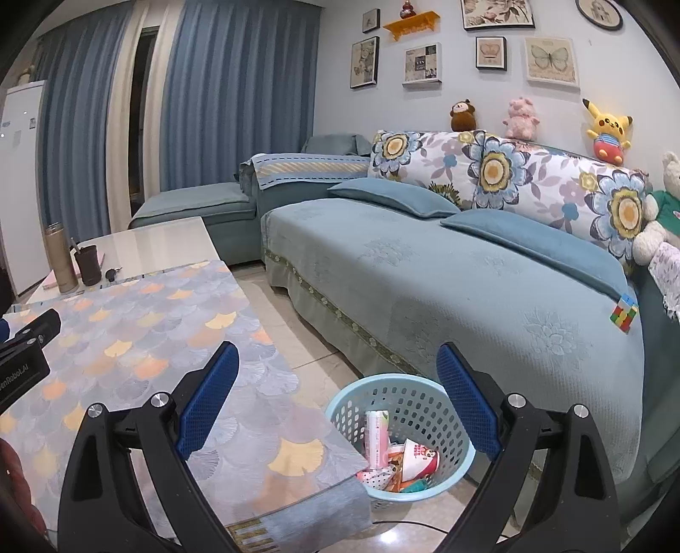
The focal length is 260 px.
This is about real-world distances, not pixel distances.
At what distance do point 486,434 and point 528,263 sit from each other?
2.205ft

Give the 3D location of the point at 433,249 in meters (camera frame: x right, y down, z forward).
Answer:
(0.243, -0.069, 0.656)

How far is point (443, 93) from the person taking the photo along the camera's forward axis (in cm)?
117.2

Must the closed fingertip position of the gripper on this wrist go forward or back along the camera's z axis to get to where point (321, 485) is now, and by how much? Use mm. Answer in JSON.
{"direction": "forward", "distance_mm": 49}

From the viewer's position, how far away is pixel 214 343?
347 mm

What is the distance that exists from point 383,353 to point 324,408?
0.243m

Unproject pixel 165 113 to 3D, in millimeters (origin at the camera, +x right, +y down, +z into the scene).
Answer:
(-1509, -1406, 1563)

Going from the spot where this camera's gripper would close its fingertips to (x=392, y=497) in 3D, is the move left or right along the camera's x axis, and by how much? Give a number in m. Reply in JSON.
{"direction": "right", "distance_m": 0.070}

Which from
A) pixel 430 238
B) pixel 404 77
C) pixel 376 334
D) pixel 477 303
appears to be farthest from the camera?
pixel 404 77

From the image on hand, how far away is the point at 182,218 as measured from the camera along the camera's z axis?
1.146m

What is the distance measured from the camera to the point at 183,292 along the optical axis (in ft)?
1.536

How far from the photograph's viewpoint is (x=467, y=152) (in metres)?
0.932

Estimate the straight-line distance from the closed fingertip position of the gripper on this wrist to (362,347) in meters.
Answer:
0.620

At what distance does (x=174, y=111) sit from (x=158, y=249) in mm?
1825

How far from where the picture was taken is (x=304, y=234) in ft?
2.914

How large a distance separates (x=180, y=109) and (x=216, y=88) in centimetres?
37.1

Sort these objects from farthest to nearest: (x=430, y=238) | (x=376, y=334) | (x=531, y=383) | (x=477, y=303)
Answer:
(x=430, y=238), (x=376, y=334), (x=477, y=303), (x=531, y=383)

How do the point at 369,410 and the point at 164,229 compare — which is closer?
the point at 369,410

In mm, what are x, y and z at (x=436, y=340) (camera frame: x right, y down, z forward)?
(196, 132, 500)

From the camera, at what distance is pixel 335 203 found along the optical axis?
43.26 inches

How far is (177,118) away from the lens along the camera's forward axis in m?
1.635

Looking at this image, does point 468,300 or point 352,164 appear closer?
point 468,300

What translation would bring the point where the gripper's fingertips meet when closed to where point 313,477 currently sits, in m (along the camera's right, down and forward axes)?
(-0.025, 0.146, 0.056)

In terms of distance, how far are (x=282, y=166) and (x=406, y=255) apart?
864 mm

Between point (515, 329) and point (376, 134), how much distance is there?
1.344m

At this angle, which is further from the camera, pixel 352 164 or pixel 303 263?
pixel 352 164

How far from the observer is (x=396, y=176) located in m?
1.192
